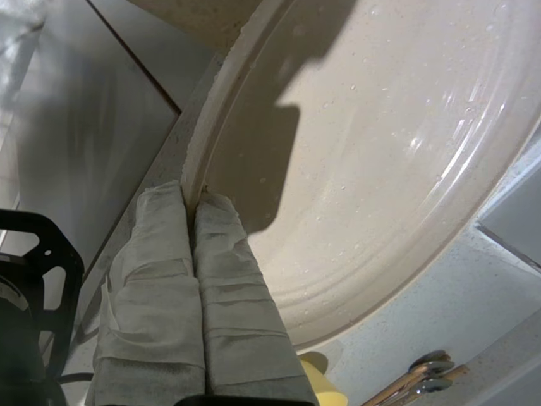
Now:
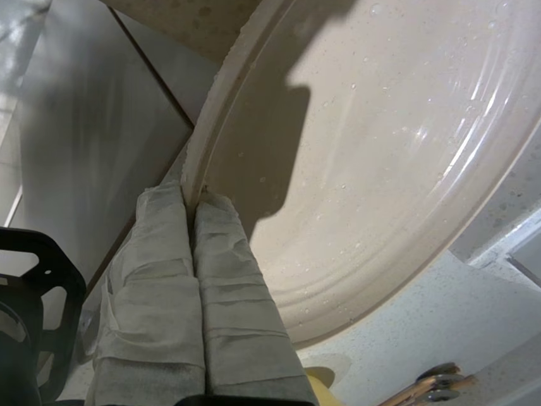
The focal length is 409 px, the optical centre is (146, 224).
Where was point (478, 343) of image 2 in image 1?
[465, 330]
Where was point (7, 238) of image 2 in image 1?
[10, 218]
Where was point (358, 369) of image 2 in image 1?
[350, 355]
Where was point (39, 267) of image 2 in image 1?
[40, 247]
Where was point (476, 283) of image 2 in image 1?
[457, 264]
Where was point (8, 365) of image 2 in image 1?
[13, 327]
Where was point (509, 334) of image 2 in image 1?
[495, 320]
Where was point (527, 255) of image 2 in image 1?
[494, 221]
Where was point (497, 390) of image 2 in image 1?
[488, 378]
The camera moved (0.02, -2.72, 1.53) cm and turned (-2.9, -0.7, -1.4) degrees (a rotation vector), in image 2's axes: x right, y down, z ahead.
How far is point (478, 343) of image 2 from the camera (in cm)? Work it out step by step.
In image 1: (465, 330)
Lens distortion: small
With the camera's turn undone = (465, 330) rotated by (2.9, 0.7, 1.4) degrees = (467, 317)
Disparity in y = 317 - 343 = -26 px
Pixels from centre = 317 - 224 = 93 px
Depth = (focal length × move down - pixels from centre × move ahead) / disparity = (409 × (-2.72) - 93 × 1.53) / (-26) = (-1112.48 - 142.29) / (-26) = -1254.77 / (-26) = 48.3 cm
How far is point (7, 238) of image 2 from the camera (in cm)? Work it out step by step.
In image 1: (10, 218)
Lens distortion: small
With the camera's turn undone = (10, 218) rotated by (2.9, 0.7, 1.4) degrees = (16, 194)
Disparity in y = 194 - 238 = -44 px
Pixels from centre = 194 - 224 = -30 px
Depth = (focal length × move down - pixels from centre × move ahead) / disparity = (409 × (-2.72) - (-30) × 1.53) / (-44) = (-1112.48 - (-45.9)) / (-44) = -1066.58 / (-44) = 24.2 cm
